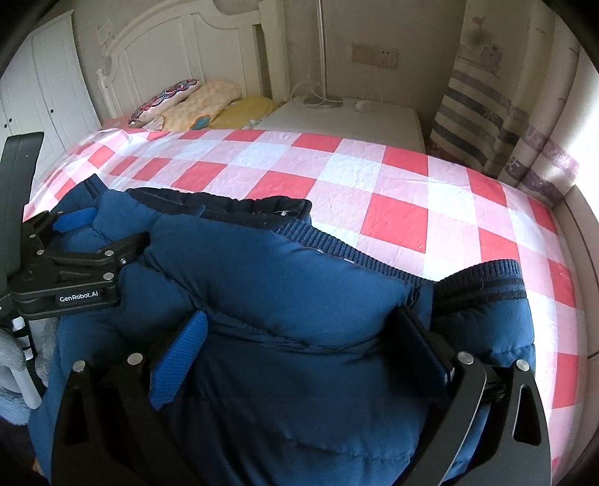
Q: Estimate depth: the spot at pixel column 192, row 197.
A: 19.8 centimeters
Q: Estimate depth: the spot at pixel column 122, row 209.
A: 14.9 centimeters
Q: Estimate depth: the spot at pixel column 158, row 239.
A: 12.3 centimeters
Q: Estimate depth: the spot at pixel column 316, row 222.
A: 18.9 centimeters
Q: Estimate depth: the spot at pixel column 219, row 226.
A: 12.1 centimeters
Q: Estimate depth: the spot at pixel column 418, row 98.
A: 66.9 centimeters
